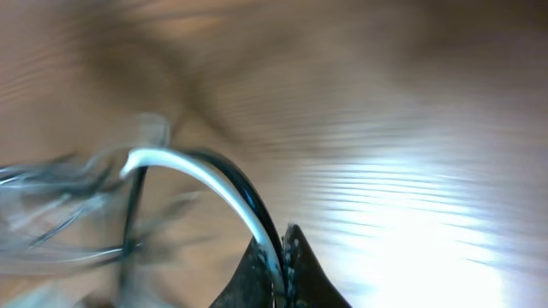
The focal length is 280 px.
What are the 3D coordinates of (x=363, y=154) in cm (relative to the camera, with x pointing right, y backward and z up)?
(5.4, -16.5, -0.1)

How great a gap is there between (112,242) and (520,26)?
16.49 inches

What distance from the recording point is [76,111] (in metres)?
0.338

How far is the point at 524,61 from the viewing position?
0.117 metres

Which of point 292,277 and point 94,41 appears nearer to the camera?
point 292,277

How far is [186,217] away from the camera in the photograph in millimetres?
264

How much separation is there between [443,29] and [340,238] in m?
0.135

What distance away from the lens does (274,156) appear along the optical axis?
0.654 feet

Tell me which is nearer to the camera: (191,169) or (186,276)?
(191,169)

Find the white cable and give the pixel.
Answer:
(214,185)

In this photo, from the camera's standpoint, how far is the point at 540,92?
117 millimetres

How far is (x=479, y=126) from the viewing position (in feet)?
0.430

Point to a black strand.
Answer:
(244, 185)

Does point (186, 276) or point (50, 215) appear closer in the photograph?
point (186, 276)

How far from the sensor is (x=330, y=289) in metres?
0.059

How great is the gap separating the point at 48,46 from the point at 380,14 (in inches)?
14.96

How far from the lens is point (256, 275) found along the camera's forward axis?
0.206 feet

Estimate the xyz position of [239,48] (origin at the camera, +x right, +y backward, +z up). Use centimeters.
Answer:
(-2.2, -19.0, 7.2)

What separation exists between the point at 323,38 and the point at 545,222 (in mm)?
141
